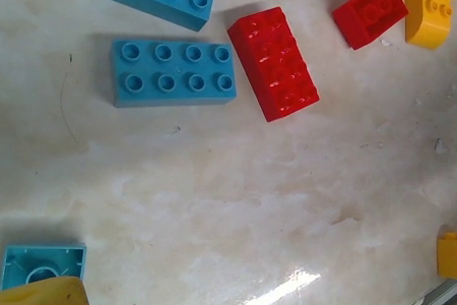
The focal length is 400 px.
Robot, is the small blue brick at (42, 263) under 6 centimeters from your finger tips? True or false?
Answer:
False.
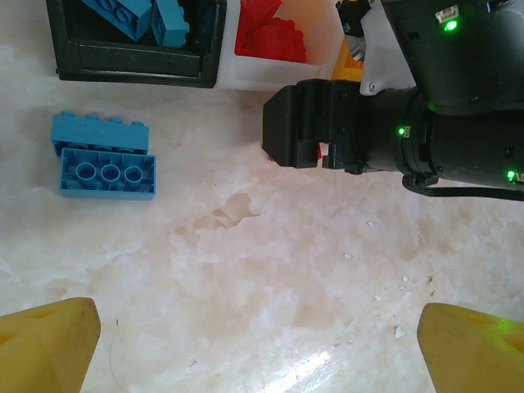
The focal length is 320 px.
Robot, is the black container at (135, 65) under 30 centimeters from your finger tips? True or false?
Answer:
True.
